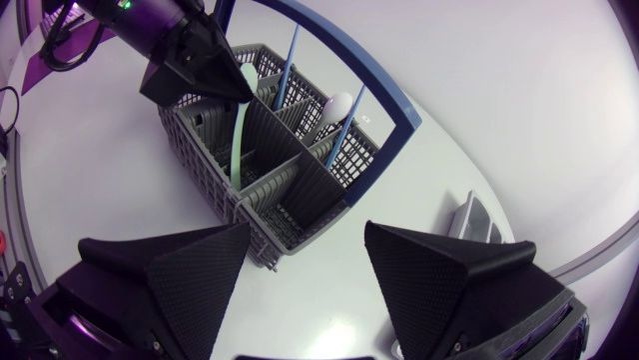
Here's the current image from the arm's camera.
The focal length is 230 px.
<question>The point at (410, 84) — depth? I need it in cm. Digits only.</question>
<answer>60.7</answer>
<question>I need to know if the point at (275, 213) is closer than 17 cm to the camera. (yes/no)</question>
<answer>no</answer>
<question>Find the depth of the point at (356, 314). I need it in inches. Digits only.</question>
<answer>9.5</answer>
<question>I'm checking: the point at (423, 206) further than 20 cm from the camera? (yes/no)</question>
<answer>yes</answer>
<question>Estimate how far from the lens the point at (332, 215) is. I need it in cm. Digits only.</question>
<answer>18.4</answer>
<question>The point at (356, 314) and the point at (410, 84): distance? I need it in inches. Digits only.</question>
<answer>24.5</answer>
